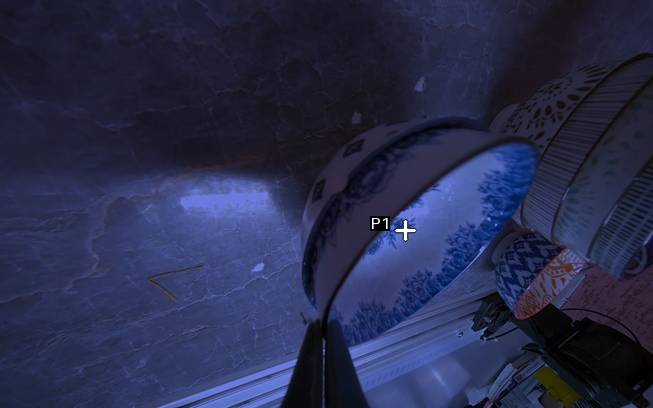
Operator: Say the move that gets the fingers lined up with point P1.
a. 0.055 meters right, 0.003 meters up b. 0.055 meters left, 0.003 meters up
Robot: a.
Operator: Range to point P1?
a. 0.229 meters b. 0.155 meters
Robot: b.
